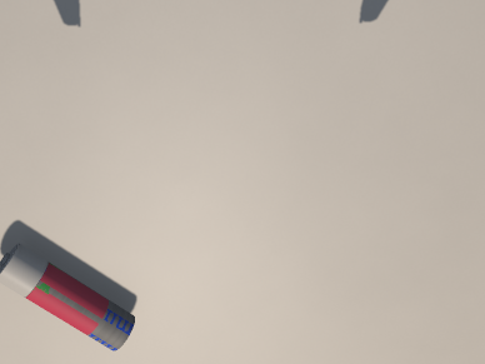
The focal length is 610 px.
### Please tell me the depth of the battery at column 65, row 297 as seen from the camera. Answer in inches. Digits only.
8.0

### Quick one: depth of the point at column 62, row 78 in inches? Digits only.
7.2

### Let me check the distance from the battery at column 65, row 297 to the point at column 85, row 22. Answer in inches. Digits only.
3.6

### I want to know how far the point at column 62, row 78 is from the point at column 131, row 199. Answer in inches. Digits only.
1.8

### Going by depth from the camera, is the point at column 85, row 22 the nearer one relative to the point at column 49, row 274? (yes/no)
Yes.

